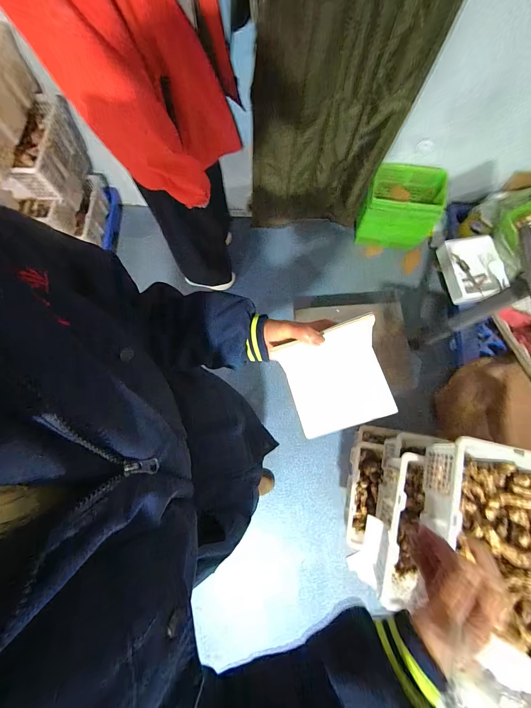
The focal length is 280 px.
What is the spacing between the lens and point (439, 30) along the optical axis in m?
0.837

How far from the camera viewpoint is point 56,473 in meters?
0.160

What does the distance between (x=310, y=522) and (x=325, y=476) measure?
0.201m

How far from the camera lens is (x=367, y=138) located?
1.123 metres

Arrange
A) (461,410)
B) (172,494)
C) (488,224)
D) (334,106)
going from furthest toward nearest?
(488,224)
(461,410)
(334,106)
(172,494)

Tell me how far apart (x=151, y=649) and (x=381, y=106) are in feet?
4.770

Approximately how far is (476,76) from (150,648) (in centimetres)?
160.0

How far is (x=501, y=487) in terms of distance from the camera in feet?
2.086

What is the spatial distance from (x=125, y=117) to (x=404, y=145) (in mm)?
1144

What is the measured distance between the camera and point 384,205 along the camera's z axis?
1.258m

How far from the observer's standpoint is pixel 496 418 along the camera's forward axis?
112.3 cm

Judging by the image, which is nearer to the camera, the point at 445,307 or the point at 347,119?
the point at 347,119

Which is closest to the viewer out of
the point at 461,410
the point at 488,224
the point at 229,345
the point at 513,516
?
the point at 229,345

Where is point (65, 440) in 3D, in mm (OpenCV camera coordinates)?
(-115, 50, 160)

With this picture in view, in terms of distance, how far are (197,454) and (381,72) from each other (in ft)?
4.229

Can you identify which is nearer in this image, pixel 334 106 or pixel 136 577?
pixel 136 577

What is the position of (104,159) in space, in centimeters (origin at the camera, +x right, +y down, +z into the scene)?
(-73.9, -89.1, 127.7)

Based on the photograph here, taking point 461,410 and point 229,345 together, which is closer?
point 229,345

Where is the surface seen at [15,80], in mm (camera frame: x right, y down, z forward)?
(-859, -937, 956)

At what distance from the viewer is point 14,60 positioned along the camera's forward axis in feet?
3.011

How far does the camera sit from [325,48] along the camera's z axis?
2.857 feet

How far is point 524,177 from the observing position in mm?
1260

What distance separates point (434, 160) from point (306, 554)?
1.792 m
